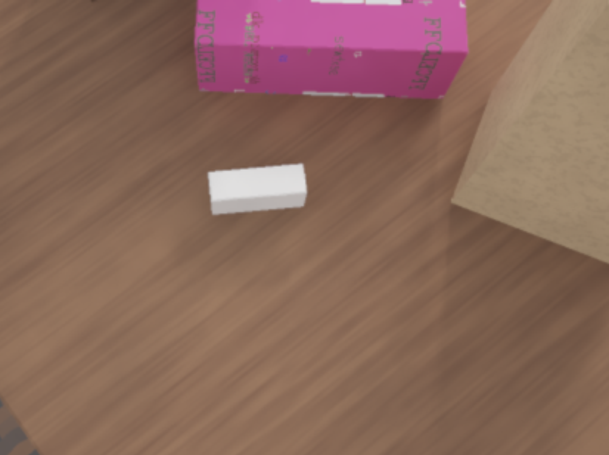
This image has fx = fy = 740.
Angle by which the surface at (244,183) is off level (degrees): 0°
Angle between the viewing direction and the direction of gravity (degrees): 19°
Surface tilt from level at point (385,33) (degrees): 0°
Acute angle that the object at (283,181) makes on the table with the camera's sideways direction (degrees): 7°
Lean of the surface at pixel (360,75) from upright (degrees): 0°
